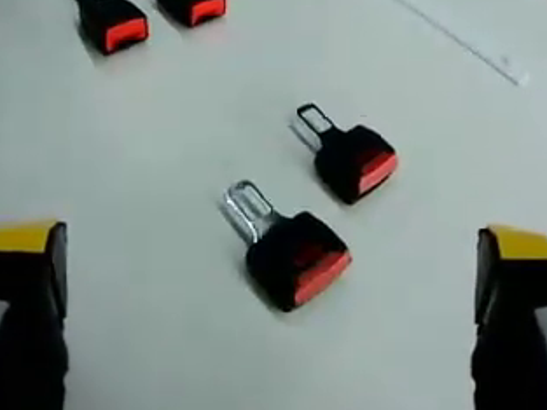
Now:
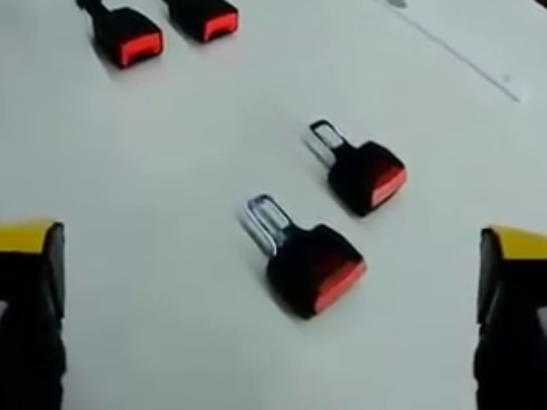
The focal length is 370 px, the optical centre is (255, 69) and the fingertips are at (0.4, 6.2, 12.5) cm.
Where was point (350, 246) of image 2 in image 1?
[334, 236]
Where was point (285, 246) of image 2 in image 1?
[266, 235]
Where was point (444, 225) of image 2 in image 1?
[437, 214]
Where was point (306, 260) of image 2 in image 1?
[288, 250]
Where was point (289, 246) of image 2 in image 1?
[270, 235]
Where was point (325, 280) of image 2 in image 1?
[307, 271]
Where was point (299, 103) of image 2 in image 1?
[287, 87]
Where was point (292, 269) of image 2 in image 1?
[273, 259]
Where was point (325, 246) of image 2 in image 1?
[309, 236]
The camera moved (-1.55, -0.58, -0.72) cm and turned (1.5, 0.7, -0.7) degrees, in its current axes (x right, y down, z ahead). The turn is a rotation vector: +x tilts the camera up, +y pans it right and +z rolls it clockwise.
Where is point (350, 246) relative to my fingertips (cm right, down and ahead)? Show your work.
Match in image 1: (334, 236)
Lens distortion: too large to triangulate
Depth by eye ≈ 20.3 cm
Right of the camera ≈ 5.8 cm
Down from the camera ≈ 10.9 cm
Offset = (right, down, depth) − fingertips = (5.8, 10.9, 20.3) − (0.4, 6.2, 12.5) = (5.4, 4.7, 7.8) cm
Between the fingers? no
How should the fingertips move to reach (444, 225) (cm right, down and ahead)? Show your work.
Match in image 1: (437, 214)
Lens distortion: too large to triangulate
Depth by eye ≈ 25.0 cm
Right of the camera ≈ 15.2 cm
Down from the camera ≈ 12.6 cm
Offset = (right, down, depth) − fingertips = (15.2, 12.6, 25.0) − (0.4, 6.2, 12.5) = (14.8, 6.4, 12.5) cm
Between the fingers? no
